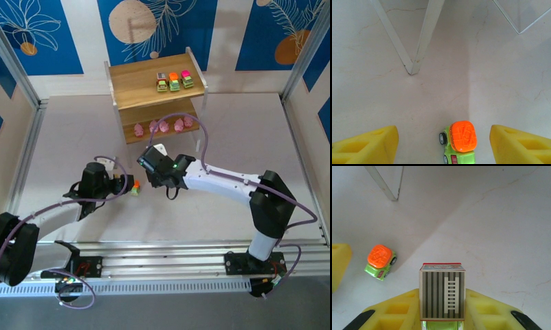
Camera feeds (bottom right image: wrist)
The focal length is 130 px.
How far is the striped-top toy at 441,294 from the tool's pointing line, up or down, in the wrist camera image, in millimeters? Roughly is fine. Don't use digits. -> up by fourteen millimetres
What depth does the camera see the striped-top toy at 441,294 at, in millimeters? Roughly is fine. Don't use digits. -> seventy-seven millimetres
